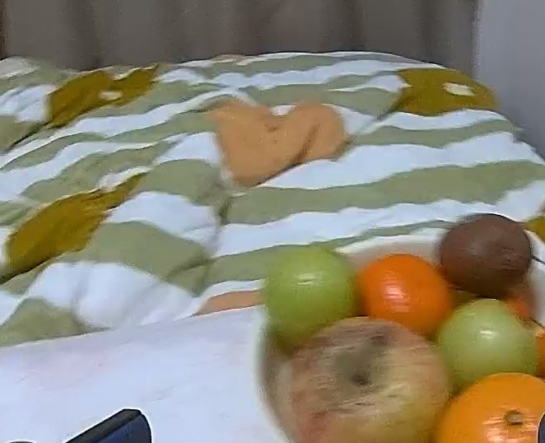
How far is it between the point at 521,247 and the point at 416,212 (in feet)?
1.546

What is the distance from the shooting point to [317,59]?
126.7cm

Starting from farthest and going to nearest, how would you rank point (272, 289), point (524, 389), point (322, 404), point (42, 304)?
point (42, 304), point (272, 289), point (322, 404), point (524, 389)

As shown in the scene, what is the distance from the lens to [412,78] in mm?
1119

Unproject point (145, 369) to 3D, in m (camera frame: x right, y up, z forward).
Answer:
(-0.074, -0.083, 0.340)

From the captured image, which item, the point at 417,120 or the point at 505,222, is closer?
the point at 505,222

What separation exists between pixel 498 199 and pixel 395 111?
29.9cm

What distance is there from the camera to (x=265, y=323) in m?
0.319

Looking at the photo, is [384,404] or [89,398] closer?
[384,404]

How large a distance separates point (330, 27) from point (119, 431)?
142.3 cm

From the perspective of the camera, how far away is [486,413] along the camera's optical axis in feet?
0.713

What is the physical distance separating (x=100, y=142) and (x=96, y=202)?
0.199 metres

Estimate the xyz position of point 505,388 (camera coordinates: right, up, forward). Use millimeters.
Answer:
(91, -65, 223)

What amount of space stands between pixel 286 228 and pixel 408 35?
88.7cm

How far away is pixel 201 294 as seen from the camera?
0.686 meters

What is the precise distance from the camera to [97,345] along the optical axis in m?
0.362

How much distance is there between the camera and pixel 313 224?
78.8 centimetres

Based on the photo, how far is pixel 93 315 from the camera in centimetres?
61.1

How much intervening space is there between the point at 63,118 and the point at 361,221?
62.4cm

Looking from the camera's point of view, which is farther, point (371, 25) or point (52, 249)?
point (371, 25)

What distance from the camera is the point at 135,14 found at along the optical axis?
1361 millimetres

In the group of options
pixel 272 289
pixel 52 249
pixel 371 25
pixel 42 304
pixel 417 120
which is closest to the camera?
pixel 272 289

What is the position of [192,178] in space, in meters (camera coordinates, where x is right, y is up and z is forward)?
(-0.106, 0.057, 0.803)
